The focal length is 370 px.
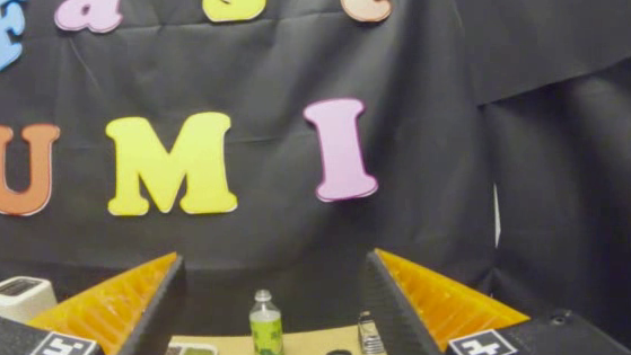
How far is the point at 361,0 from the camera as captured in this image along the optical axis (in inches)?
40.56

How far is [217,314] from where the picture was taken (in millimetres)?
913

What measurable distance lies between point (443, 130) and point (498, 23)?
1.324 ft

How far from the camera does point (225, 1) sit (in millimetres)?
962

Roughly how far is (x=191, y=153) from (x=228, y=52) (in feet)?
1.156

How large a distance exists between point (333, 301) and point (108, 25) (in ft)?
3.737

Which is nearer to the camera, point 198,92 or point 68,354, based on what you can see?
point 68,354

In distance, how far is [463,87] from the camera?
3.407ft

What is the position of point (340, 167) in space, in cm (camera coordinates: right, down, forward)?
(6.7, -3.0, 97.7)

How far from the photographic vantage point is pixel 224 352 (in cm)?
73.6

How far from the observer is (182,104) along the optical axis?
3.068 feet

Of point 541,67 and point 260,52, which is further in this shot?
point 260,52

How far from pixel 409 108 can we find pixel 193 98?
626 millimetres

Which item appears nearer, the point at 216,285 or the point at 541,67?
the point at 541,67

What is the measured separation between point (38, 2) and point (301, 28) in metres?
0.907

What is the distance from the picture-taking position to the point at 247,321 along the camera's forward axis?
0.930m

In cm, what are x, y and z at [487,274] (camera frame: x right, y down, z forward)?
(54.7, 36.8, 103.0)

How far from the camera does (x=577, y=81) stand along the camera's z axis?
66.6 centimetres

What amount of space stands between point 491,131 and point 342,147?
1.510 ft

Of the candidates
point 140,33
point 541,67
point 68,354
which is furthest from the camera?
point 140,33

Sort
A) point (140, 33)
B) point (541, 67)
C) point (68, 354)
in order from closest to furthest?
point (68, 354)
point (541, 67)
point (140, 33)

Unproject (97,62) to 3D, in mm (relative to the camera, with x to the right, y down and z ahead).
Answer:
(-636, -364, 870)

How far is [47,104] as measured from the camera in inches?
31.82
